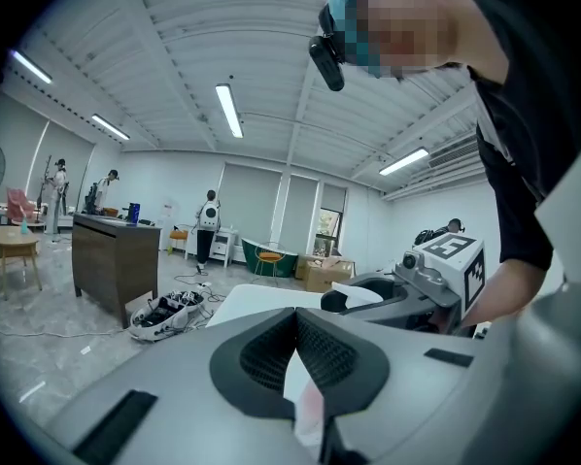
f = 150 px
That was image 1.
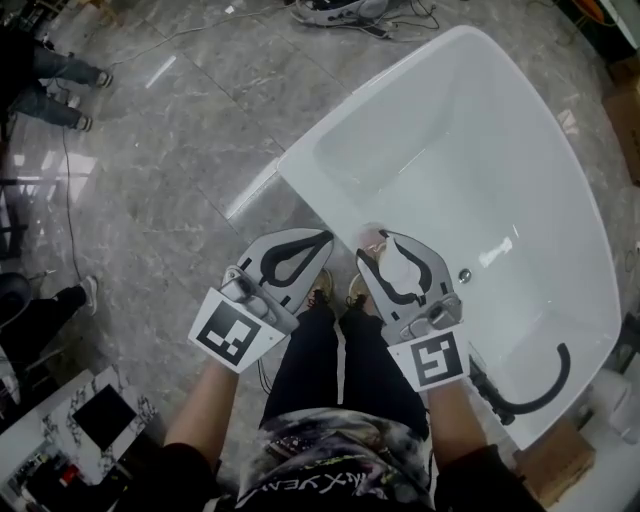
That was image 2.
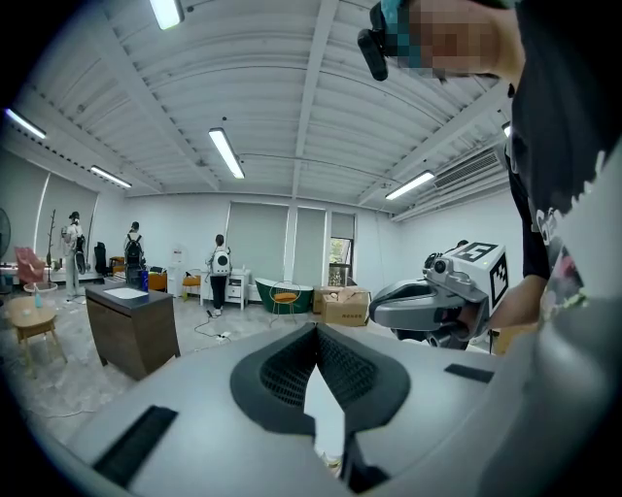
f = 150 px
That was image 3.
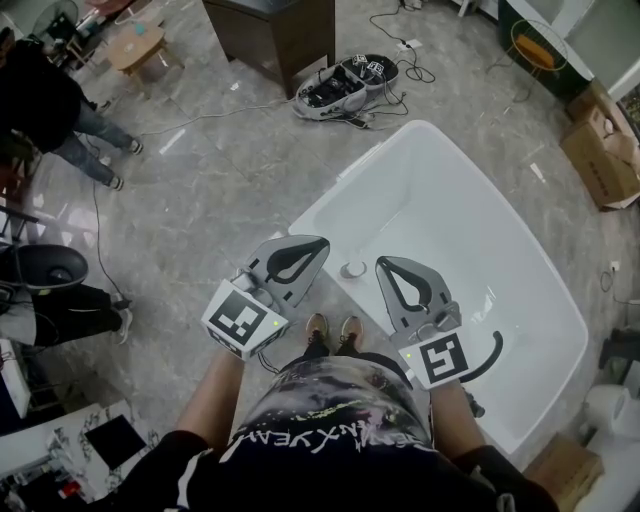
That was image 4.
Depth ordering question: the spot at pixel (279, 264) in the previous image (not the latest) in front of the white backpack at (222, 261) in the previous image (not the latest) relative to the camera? No
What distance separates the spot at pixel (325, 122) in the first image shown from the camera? That's 2.18 m.
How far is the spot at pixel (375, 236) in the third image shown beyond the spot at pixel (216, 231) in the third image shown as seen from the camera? The gap is 0.65 m.
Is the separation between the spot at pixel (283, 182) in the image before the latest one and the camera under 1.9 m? No
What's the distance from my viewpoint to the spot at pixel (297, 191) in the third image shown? 3.56 m from the camera.
